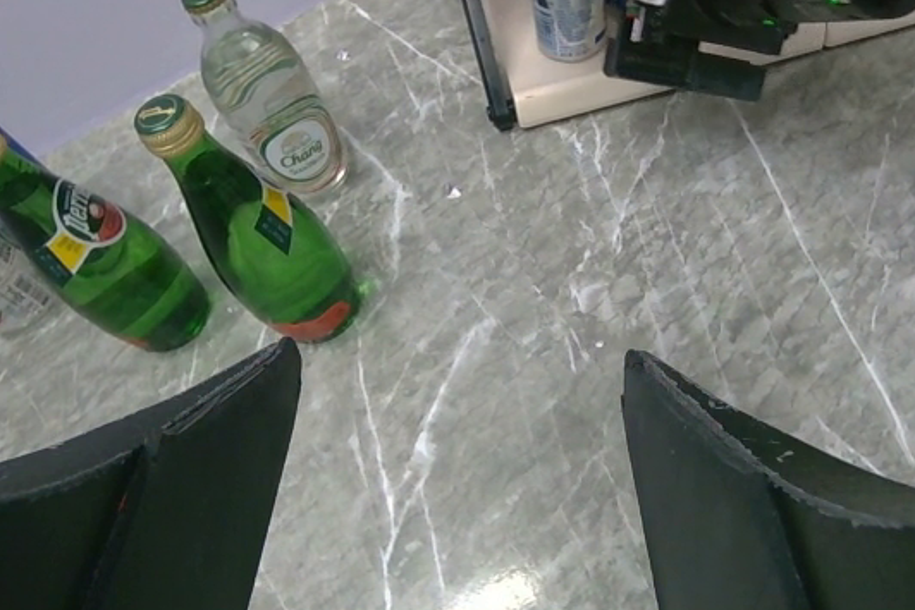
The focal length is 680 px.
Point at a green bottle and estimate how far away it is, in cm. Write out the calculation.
Pixel: (104, 260)
Endpoints: (40, 271), (96, 197)
Span in pixels = sqrt((96 - 40)^2 + (271 - 197)^2) = 93 px
Physical span ≈ 5.2 cm
Depth = focal length * physical span / span in pixels = 680 * 5.2 / 93 = 38.0 cm
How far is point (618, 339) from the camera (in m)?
0.409
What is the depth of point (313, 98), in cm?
45.4
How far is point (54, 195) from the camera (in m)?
0.362
